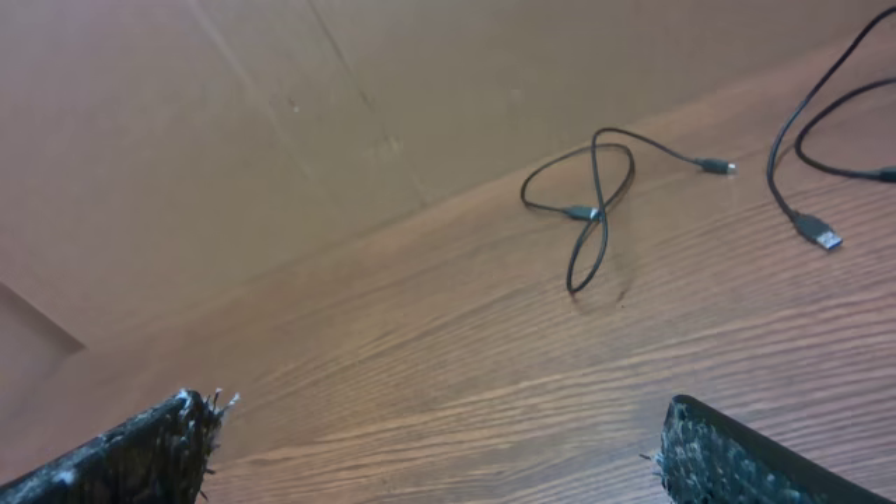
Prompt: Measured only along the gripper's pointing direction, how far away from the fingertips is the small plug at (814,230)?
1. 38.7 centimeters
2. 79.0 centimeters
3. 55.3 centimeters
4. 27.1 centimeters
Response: 4

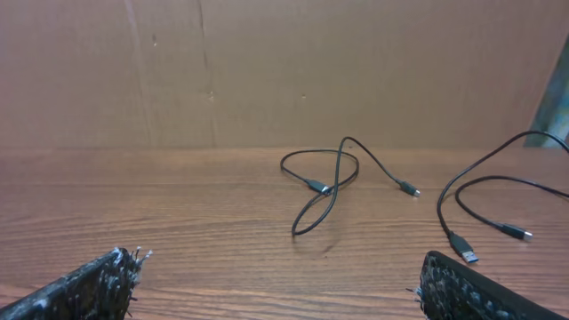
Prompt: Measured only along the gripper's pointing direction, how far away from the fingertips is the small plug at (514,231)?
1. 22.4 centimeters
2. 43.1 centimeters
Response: 1

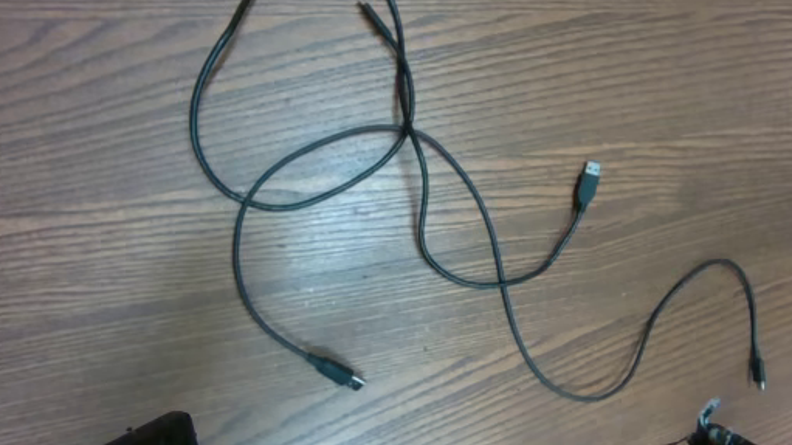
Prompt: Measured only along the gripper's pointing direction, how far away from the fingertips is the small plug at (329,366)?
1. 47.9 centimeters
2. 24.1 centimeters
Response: 2

